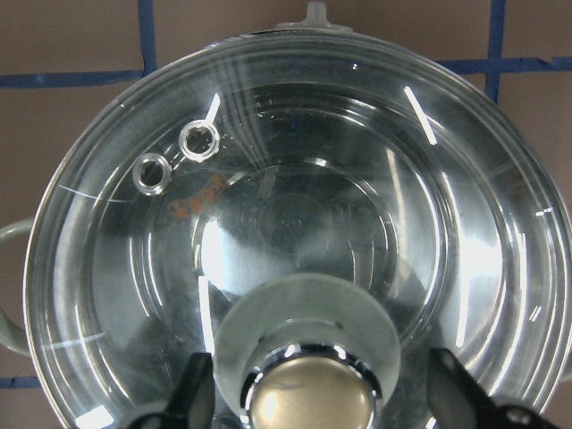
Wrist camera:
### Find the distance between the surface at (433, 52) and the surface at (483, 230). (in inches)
6.0 in.

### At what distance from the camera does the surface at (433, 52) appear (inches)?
11.5 in.

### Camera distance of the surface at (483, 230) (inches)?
7.8 in.

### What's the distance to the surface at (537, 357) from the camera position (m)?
0.192 m.

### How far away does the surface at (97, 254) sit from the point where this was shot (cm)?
19.0 cm.

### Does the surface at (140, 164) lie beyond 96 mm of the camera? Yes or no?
Yes.

